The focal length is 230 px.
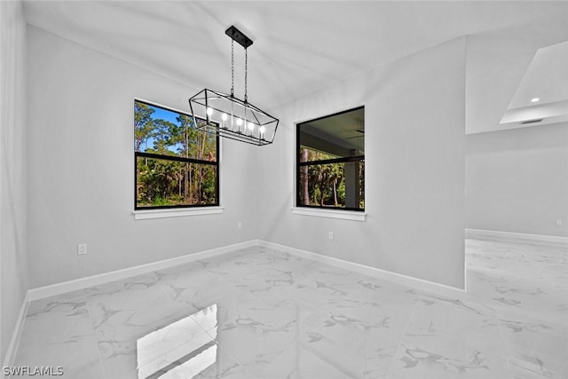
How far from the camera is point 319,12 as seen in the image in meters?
2.07

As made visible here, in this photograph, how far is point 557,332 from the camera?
176 cm

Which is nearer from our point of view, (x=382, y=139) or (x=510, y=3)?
(x=510, y=3)

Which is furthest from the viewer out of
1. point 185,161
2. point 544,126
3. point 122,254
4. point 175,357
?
point 544,126

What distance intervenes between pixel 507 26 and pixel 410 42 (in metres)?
0.81

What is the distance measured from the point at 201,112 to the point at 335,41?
2.18 meters

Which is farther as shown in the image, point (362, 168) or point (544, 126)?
point (544, 126)

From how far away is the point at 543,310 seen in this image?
6.87 ft

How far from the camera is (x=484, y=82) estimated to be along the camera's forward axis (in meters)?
3.29

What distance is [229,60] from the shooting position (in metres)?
2.83

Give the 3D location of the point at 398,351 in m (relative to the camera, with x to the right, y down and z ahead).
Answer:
(0.76, 1.09, 1.55)

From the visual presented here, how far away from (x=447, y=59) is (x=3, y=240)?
3.90 m

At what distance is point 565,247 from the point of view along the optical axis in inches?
175

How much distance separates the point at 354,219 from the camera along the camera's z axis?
3.14 m

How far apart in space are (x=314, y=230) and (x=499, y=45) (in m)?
3.04

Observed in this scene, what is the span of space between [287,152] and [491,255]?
151 inches

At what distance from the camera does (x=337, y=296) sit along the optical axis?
2.39 metres

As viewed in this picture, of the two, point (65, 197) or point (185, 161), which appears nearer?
point (65, 197)

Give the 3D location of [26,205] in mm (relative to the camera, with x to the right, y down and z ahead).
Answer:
(-2376, 147, 2141)

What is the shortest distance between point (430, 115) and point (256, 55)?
2.08m

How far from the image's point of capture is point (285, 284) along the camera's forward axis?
2678 mm

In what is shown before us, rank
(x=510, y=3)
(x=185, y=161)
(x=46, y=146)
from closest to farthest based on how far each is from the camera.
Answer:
(x=510, y=3)
(x=46, y=146)
(x=185, y=161)

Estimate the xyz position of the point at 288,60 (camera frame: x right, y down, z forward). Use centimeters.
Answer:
(6, -157, 283)
